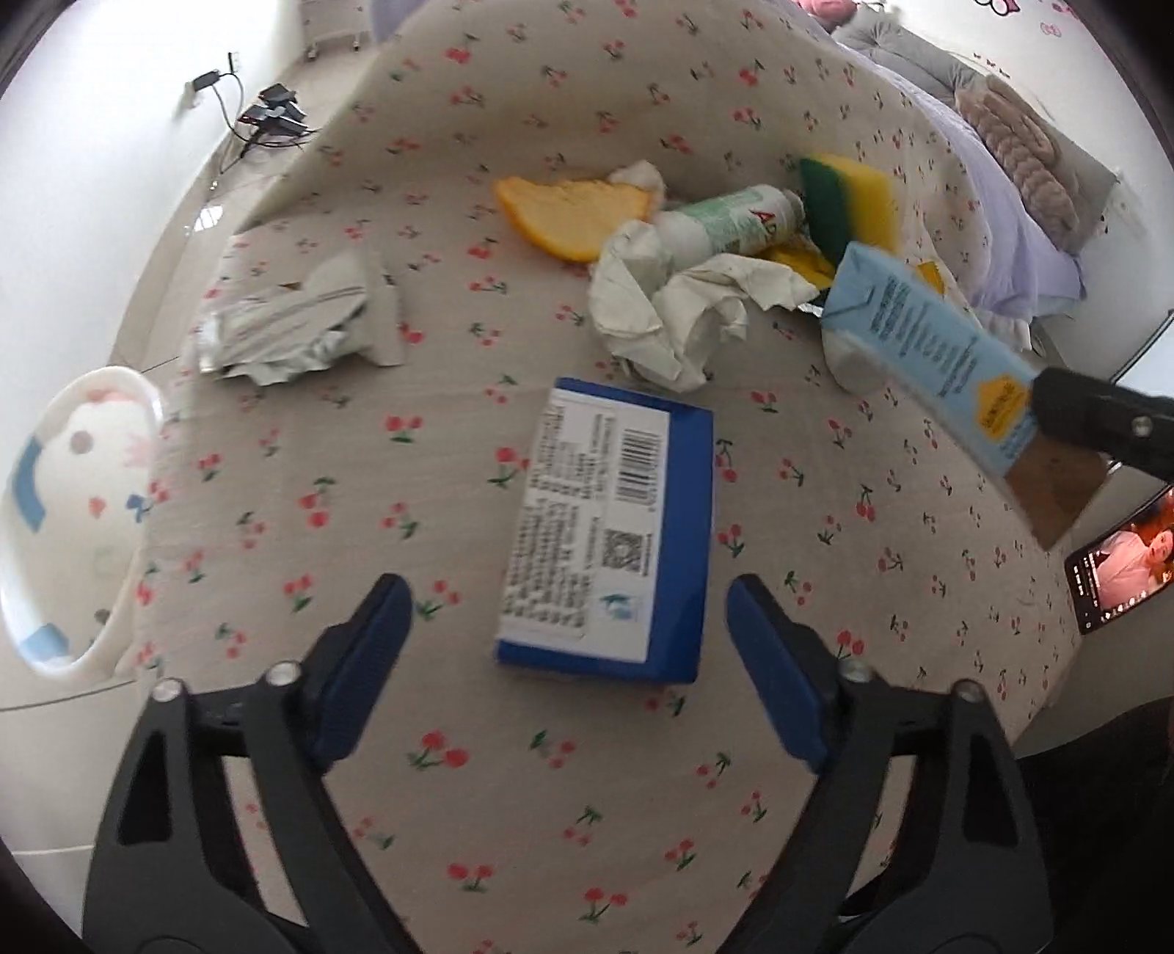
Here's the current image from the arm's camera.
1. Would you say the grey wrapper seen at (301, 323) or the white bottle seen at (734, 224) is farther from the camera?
The white bottle sits farther back.
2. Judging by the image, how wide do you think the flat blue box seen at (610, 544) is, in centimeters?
I'd put it at 5.6 centimeters.
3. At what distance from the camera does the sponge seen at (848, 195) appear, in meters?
Its depth is about 0.160 meters.
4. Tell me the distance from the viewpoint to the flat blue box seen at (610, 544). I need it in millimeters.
About 124 millimeters.
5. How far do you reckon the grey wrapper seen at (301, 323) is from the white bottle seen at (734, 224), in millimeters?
About 202 millimeters apart.
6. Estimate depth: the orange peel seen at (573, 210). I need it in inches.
About 7.7 inches.
